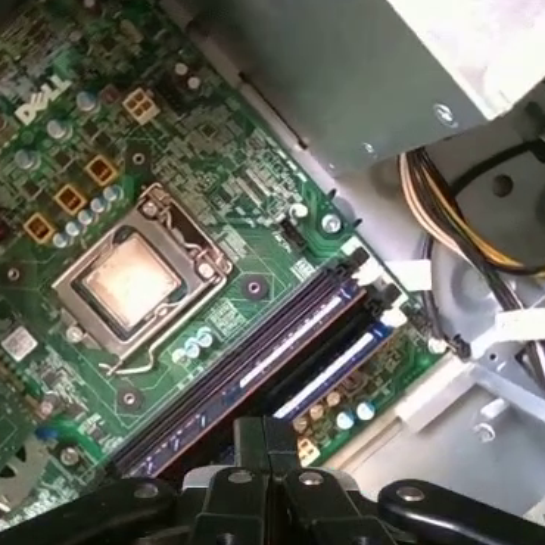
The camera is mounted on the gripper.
Is the CPU socket too wide for fingers limited to a 10 centimetres opening? Answer yes or no.
Answer:
no
Does the motherboard located at (87, 233) have to move left or right to be centred horizontally in the picture?
Answer:
right
